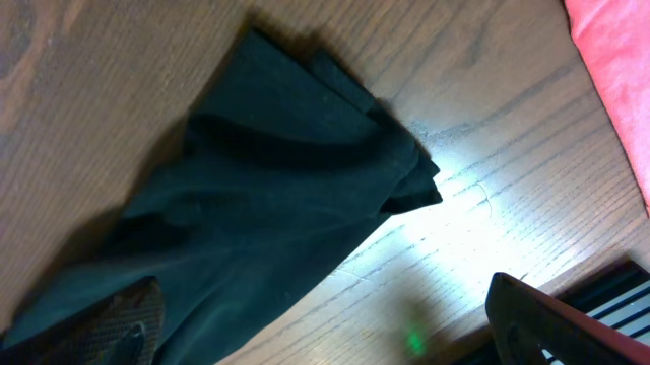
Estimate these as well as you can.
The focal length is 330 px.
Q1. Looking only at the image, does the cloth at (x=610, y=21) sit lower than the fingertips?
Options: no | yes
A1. no

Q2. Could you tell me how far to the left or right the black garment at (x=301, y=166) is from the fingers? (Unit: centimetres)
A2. 1.3 cm left.

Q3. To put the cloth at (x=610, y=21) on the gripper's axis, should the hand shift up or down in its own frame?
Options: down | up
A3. up

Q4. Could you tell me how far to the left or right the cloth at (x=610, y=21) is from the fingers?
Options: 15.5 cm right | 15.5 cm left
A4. 15.5 cm right

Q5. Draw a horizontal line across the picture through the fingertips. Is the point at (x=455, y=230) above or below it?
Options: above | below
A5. above

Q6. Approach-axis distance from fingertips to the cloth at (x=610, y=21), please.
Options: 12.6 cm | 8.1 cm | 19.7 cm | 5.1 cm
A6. 12.6 cm

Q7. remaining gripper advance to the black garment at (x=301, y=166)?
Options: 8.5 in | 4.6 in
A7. 4.6 in

